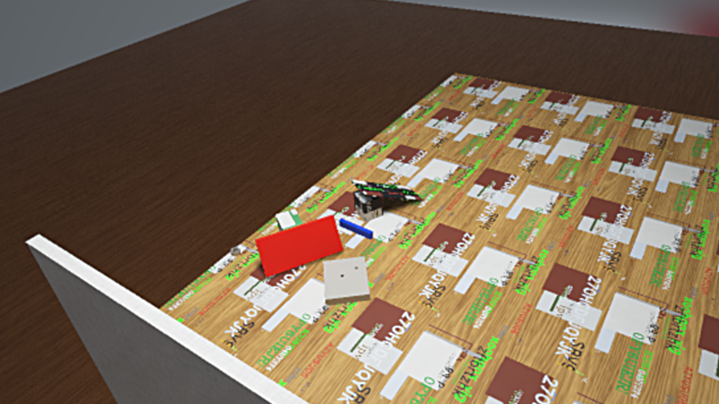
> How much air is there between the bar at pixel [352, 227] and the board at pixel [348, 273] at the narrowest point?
7 cm
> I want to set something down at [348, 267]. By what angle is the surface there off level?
0 deg
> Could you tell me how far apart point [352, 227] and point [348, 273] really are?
15 cm
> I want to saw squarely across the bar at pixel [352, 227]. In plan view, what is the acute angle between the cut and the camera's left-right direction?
49 deg
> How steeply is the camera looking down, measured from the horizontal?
36 deg
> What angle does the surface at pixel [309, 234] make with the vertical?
28 deg
